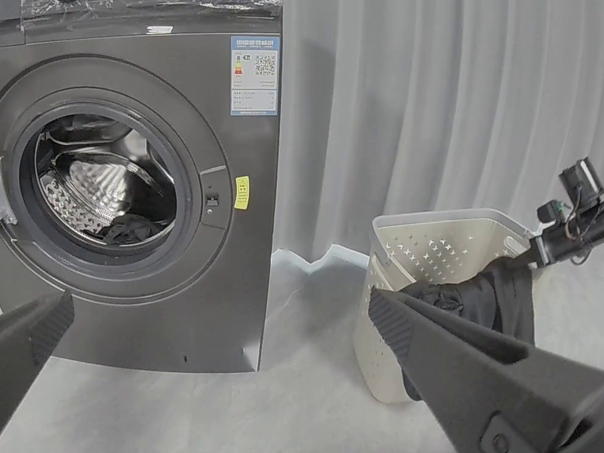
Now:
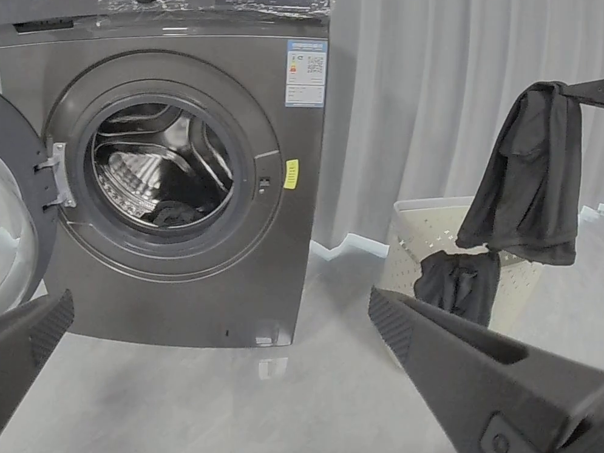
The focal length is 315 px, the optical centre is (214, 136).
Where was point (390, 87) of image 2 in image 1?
[374, 88]
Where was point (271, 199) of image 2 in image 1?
[220, 220]
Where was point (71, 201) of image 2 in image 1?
[12, 218]
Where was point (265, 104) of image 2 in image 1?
[208, 113]
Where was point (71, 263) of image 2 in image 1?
[16, 282]
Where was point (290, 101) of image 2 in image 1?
[236, 109]
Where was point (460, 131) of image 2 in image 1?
[452, 135]
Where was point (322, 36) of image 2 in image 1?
[274, 31]
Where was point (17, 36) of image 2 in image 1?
out of view
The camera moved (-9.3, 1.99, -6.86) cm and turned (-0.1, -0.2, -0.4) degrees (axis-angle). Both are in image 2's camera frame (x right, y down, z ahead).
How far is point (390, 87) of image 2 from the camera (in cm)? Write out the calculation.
Same point in image 1: (374, 88)
Lens distortion: too large to triangulate
Depth by eye ≈ 94.9 cm
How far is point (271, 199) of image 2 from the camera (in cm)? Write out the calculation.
Same point in image 1: (220, 220)
Lens distortion: small
With the camera's turn undone = (220, 220) rotated by (0.1, 0.2, 0.4) degrees = (221, 219)
Disparity in x = 221 - 271 = -50 px
Pixels from centre = 221 - 214 = 7 px
Depth = (focal length * move right - pixels from centre * move ahead) / disparity = (315 * (-9.3) - 7 * (-6.86)) / (-50) = (-2929.5 - (-48.02)) / (-50) = -2881.48 / (-50) = 57.6 cm
